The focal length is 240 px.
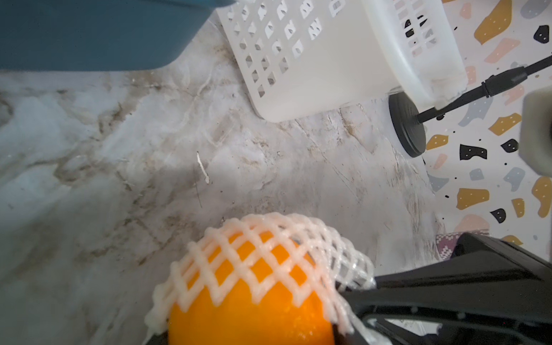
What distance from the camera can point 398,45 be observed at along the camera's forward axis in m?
0.093

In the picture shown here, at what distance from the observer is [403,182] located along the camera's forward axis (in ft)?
1.262

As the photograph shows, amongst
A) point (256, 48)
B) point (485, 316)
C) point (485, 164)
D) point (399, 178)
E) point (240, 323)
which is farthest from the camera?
point (485, 164)

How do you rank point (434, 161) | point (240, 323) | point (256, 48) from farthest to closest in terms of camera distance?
point (434, 161), point (256, 48), point (240, 323)

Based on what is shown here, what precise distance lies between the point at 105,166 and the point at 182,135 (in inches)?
1.74

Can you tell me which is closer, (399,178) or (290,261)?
(290,261)

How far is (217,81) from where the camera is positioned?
0.550 ft

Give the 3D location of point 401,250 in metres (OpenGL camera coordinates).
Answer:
(0.156, -0.093, -0.314)

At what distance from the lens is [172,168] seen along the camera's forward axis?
0.127 metres

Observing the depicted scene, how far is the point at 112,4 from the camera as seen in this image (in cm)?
7.6

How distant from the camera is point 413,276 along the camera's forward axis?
116mm

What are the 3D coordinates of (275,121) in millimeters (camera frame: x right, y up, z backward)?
(-1, 35, -185)

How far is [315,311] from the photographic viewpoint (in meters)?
0.077

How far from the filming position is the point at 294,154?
0.209m

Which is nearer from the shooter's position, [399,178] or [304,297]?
[304,297]

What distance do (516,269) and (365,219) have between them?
0.513 feet

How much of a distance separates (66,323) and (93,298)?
11 mm

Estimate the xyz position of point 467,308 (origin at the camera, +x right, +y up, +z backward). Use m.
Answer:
(0.074, -0.050, -0.097)

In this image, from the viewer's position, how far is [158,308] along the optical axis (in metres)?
0.077

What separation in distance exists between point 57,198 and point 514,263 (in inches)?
7.89

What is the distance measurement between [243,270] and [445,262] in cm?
10.6

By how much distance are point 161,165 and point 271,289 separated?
3.38 inches

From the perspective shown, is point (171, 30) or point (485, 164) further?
point (485, 164)
